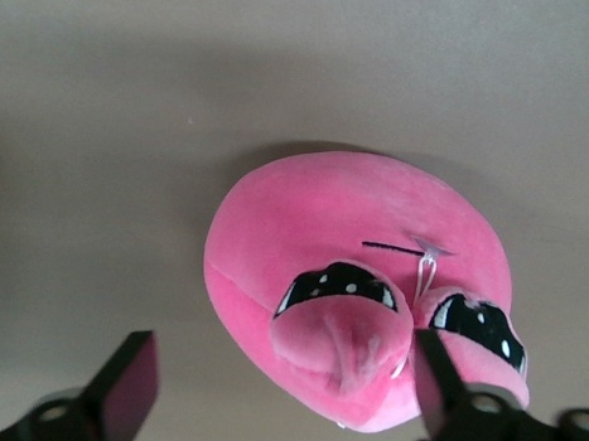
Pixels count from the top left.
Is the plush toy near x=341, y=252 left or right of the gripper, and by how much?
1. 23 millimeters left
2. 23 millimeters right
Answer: 2
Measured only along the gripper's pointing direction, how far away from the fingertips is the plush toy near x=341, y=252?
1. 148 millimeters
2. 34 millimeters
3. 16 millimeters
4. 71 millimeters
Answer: 4
